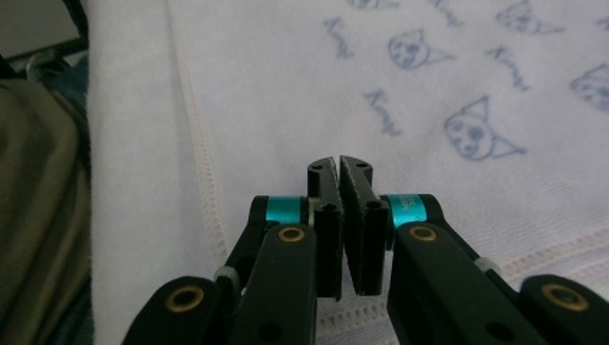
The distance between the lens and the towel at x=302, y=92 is 0.16 meters.
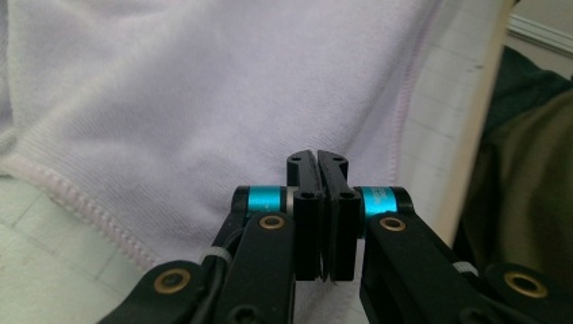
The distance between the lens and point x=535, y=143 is 0.23 meters.
